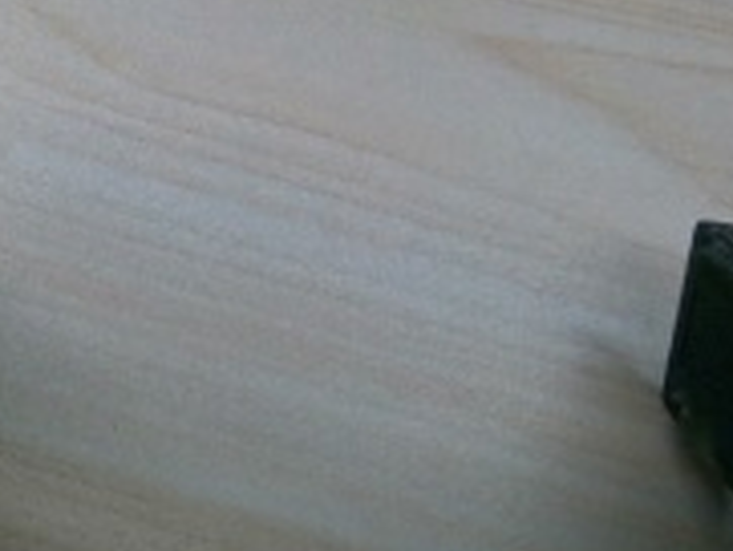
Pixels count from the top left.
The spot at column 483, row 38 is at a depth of 4.9 in.
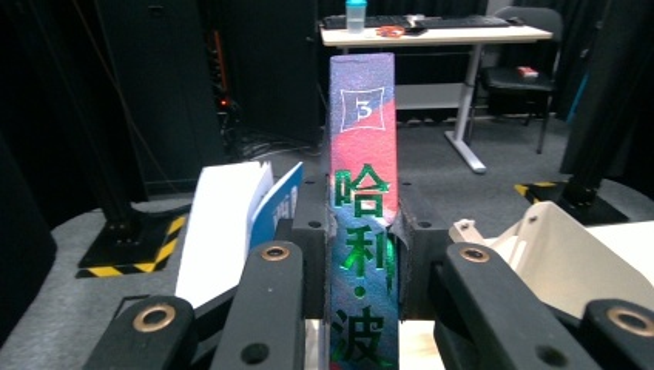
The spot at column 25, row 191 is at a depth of 43.6 in.
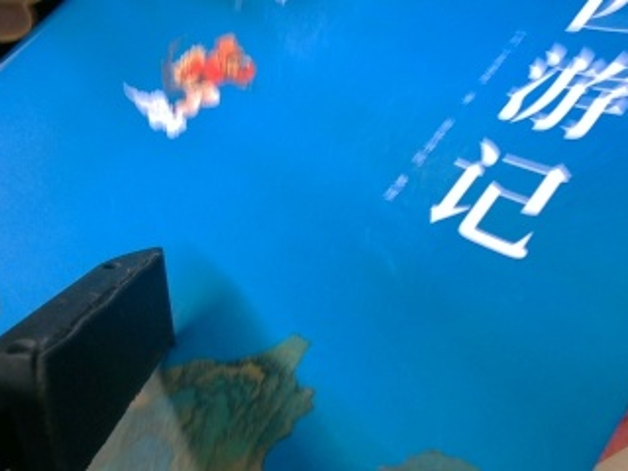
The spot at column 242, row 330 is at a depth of 3.3 in.
